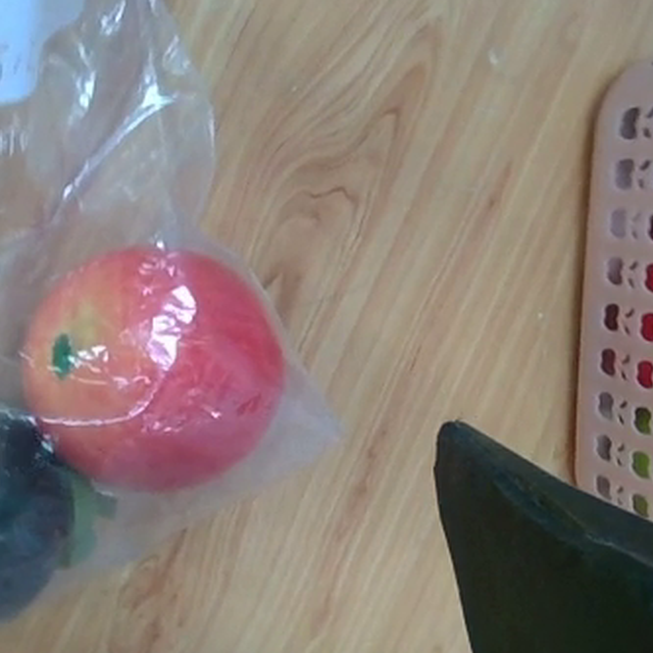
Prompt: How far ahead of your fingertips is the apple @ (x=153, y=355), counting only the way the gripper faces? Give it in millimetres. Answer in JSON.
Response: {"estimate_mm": 54}

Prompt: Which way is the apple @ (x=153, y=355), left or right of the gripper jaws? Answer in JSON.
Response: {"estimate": "left"}

